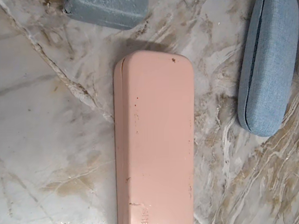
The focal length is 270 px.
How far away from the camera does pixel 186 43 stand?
0.286m

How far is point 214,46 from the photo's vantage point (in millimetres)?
305

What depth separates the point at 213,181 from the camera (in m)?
0.302

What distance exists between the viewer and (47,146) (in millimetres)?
214

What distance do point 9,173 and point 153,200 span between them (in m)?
0.118

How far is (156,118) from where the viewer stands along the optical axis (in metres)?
0.232

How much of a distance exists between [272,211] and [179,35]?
0.772ft

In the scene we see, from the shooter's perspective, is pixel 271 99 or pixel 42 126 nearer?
pixel 42 126

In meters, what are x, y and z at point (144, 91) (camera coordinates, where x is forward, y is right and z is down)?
(0.227, -0.005, -0.014)

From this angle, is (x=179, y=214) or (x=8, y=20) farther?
(x=179, y=214)

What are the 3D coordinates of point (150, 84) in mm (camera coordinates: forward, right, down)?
(230, 0, -20)

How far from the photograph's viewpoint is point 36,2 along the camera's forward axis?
0.214 m

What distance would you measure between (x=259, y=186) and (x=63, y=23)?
0.278m

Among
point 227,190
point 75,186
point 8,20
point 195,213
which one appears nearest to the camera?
point 8,20

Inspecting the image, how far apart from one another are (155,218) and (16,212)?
0.113 metres

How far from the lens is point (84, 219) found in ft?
0.748

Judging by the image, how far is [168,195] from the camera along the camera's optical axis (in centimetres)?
23.6

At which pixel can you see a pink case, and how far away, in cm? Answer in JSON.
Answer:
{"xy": [153, 152], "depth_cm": 23.0}
